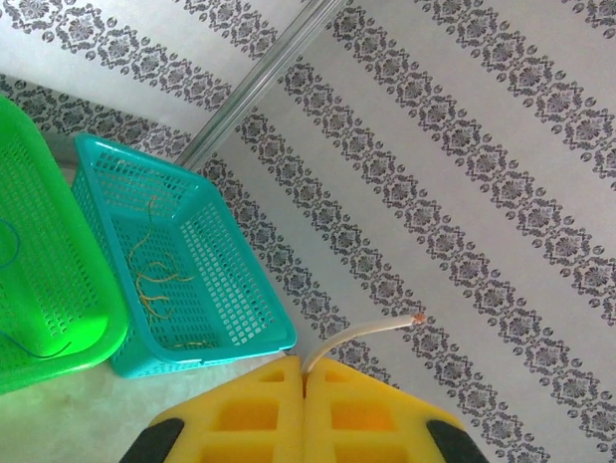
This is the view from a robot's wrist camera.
If you measured from the camera, would the spot at column 7, row 452 or the spot at column 392, row 183 be closer? Reply in plain English. Answer: The spot at column 7, row 452 is in front.
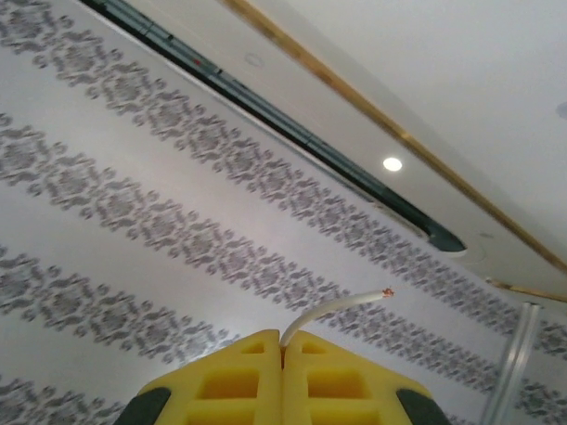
If you measured from the camera, would the spot at column 182, row 233 or the spot at column 186, row 7 be closer? Reply in plain English. Answer: The spot at column 182, row 233 is in front.
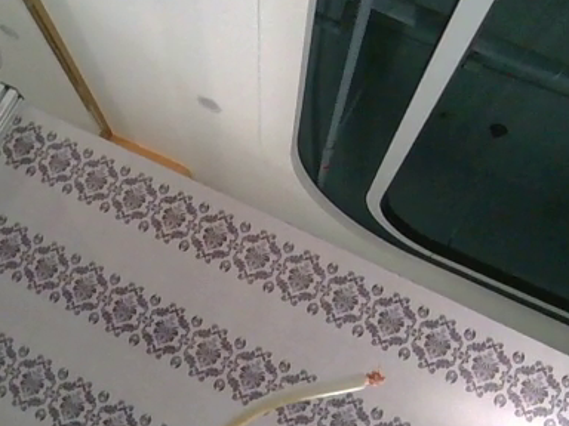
If you measured from the camera, would the spot at column 565, row 382 or the spot at column 362, row 193 be closer? Reply in plain English. Answer: The spot at column 565, row 382 is in front.
